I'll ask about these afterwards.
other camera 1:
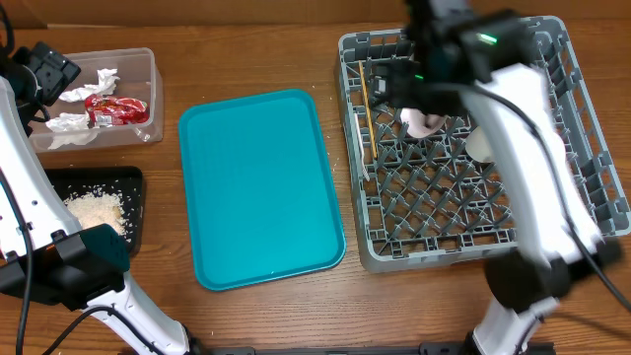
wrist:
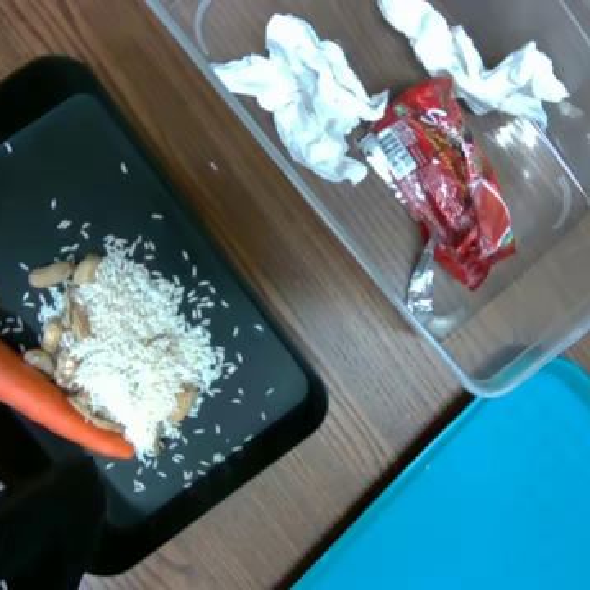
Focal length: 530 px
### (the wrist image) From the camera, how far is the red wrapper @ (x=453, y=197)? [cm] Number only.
34.8

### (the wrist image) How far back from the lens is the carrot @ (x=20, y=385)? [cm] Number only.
31.8

